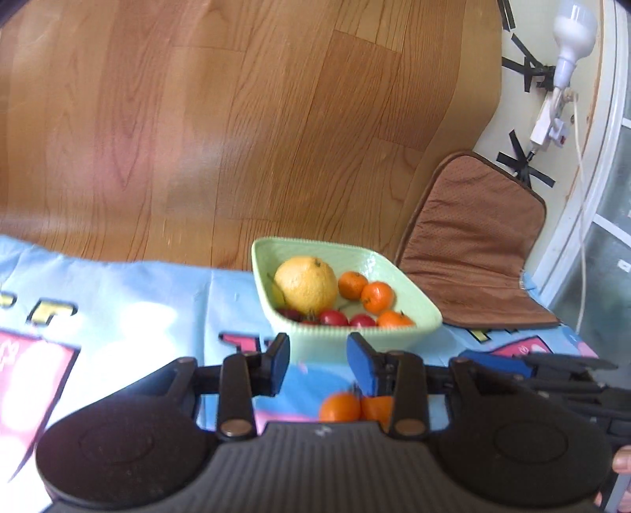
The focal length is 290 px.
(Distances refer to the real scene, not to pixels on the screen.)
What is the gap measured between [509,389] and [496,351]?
12.78 inches

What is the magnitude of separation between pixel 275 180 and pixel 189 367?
0.309 metres

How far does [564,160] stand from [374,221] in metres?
0.517

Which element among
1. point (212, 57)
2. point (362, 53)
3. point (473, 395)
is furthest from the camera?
point (362, 53)

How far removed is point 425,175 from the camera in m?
0.411

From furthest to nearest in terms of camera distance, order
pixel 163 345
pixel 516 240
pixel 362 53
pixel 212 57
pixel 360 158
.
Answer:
pixel 516 240, pixel 360 158, pixel 362 53, pixel 212 57, pixel 163 345

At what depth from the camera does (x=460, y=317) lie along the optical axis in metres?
0.372

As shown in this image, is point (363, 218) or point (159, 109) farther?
point (363, 218)

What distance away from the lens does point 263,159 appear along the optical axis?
13.23 inches

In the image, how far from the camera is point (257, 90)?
28.2 cm

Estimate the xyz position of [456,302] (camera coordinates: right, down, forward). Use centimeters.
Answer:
(20.2, 4.7, 41.1)

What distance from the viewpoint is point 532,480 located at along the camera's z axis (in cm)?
3.5

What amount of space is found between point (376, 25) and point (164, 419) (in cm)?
40.1

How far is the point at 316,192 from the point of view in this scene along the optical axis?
1.263 ft

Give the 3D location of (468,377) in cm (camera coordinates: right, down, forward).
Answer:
(4.5, 3.3, 8.0)

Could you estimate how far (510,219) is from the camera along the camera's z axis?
0.481 metres

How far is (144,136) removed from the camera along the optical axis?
0.278m

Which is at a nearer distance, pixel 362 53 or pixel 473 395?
pixel 473 395

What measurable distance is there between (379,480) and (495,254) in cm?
59.2

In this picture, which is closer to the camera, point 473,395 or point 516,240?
point 473,395

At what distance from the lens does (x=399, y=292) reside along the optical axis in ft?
1.096

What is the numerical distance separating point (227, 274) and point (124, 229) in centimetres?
16.0

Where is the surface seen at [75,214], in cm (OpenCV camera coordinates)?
(-33.8, -7.8, 28.9)
